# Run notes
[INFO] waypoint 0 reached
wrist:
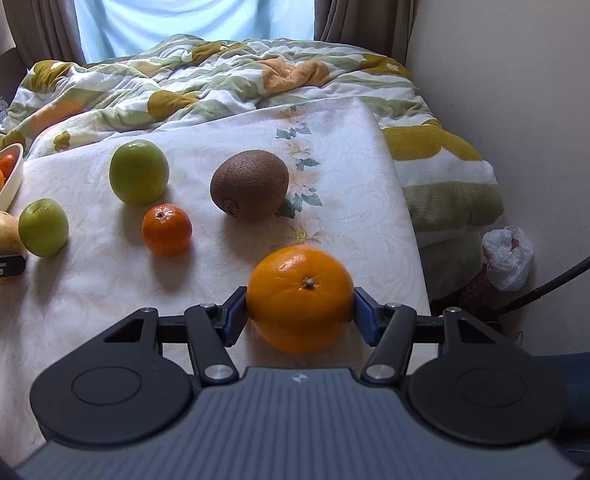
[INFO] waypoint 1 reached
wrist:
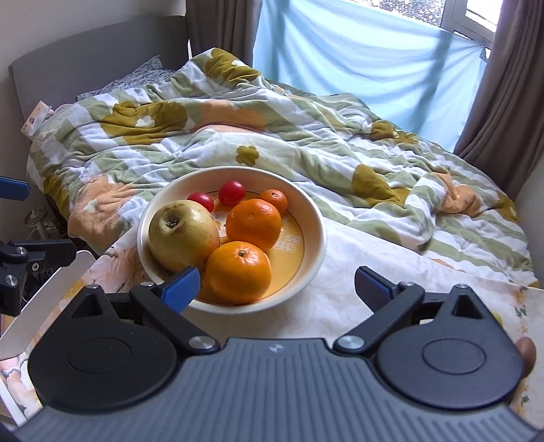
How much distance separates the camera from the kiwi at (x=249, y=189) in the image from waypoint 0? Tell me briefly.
About 17.5 centimetres.
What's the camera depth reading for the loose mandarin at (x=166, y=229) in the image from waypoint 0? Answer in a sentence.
It's roughly 16.3 centimetres from the lens.
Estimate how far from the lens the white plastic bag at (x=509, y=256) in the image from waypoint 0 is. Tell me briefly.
Close to 46.9 centimetres.
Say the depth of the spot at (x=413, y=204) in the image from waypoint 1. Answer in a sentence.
It's 55.9 centimetres away.
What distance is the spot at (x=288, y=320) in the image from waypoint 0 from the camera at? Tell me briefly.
Maybe 11.0 centimetres.
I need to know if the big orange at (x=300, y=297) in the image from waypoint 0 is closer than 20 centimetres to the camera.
yes
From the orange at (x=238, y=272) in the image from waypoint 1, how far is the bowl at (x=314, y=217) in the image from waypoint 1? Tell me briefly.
Straight line: 11.5 centimetres.
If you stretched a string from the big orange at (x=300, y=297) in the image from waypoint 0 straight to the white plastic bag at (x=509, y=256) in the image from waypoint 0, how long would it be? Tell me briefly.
Roughly 58.5 centimetres in a straight line.
